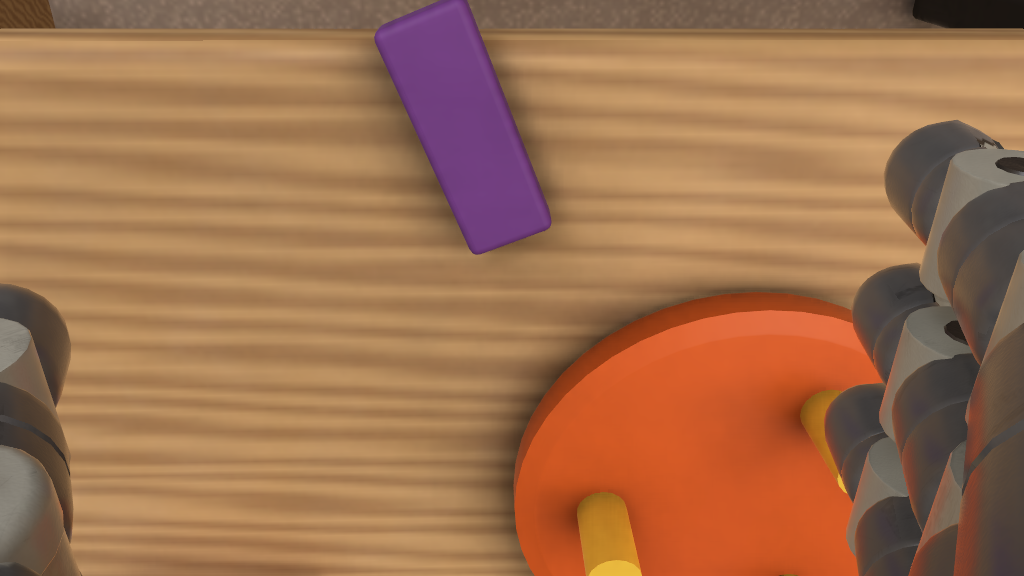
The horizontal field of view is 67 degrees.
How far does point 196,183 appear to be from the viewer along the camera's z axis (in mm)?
265

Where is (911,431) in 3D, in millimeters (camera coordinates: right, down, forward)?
(64, 23, 125)

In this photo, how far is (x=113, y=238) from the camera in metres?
0.27

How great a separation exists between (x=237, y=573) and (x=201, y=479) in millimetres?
55

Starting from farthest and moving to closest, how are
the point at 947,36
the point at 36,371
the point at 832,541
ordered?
the point at 832,541 → the point at 947,36 → the point at 36,371

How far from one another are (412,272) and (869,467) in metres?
0.17

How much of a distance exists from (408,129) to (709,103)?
0.10 m

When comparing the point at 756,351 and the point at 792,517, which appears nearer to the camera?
the point at 756,351

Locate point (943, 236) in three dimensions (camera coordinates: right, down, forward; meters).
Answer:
(0.067, -0.008, 0.120)

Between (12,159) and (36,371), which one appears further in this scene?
(12,159)

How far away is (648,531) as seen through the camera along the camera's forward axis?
31.8cm

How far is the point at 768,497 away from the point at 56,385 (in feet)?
0.86

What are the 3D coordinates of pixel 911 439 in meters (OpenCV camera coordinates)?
(0.063, 0.024, 0.122)

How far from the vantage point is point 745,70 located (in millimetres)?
254

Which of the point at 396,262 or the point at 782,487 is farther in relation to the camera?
the point at 782,487

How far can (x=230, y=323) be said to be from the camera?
0.29 m

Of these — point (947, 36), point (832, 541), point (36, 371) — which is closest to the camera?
point (36, 371)

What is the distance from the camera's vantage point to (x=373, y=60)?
0.818 feet

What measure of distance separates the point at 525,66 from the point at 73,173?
157mm

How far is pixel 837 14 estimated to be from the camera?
3.150ft

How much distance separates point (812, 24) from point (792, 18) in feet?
0.09

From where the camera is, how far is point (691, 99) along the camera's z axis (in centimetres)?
25.7

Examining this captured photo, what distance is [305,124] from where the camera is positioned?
0.26 meters
